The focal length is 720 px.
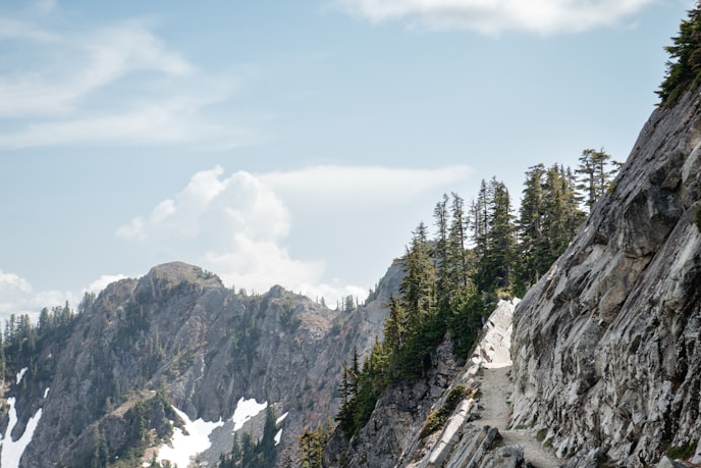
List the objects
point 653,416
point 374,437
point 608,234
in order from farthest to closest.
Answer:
1. point 374,437
2. point 608,234
3. point 653,416

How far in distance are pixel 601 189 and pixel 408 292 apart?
23544 millimetres

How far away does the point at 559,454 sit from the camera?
97.4 feet

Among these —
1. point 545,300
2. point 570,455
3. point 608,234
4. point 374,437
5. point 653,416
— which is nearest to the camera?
point 653,416

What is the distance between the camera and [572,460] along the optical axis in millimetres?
23568

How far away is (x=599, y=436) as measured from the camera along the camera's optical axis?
85.6 feet

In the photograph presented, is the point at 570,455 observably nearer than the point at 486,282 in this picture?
Yes

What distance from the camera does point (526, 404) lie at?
39.4 m

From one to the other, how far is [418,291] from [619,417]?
53.2 metres

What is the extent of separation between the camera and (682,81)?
37.7 meters

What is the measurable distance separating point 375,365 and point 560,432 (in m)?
48.5

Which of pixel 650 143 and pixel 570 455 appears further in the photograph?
pixel 650 143

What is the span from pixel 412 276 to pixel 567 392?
152 feet

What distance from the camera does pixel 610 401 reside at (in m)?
26.1

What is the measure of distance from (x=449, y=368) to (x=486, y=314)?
20.5ft

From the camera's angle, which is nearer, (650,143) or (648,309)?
(648,309)

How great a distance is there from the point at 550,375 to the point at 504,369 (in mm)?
16986

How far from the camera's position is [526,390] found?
4070cm

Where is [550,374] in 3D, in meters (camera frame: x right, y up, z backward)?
(10.10, -7.07, -36.00)

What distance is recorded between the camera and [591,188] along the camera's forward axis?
223ft

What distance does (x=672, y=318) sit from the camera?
23.3 meters

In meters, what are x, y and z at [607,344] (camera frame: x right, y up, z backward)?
(10.06, -4.29, -27.91)

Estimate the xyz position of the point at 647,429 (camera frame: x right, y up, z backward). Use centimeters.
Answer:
(903, -594, -2167)
